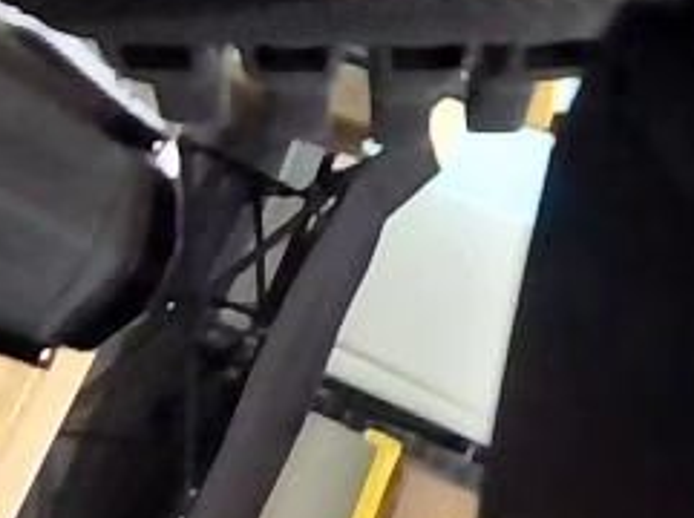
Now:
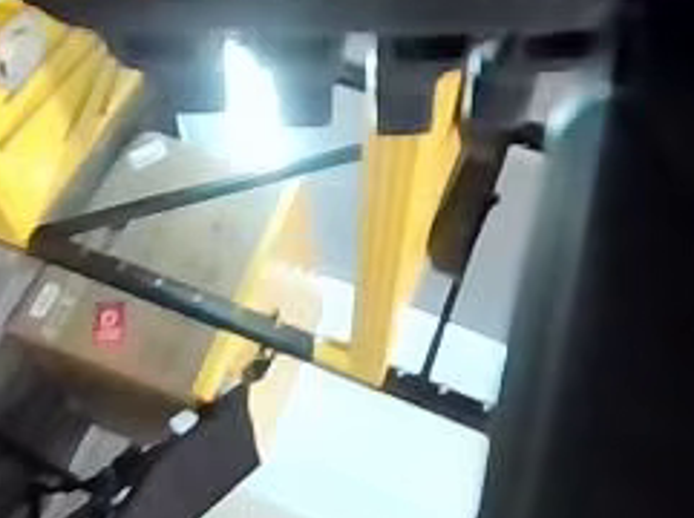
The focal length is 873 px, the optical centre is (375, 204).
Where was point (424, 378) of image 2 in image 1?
hidden
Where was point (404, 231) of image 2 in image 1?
hidden
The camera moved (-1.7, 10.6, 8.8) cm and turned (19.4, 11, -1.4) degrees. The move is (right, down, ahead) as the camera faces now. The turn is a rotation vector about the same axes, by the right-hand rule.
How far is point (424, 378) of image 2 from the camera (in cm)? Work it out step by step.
Match in image 1: hidden, so can't triangulate
Estimated depth ≈ 120.4 cm
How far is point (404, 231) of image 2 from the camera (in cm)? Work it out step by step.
Match in image 1: hidden, so can't triangulate
Estimated depth ≈ 85.0 cm
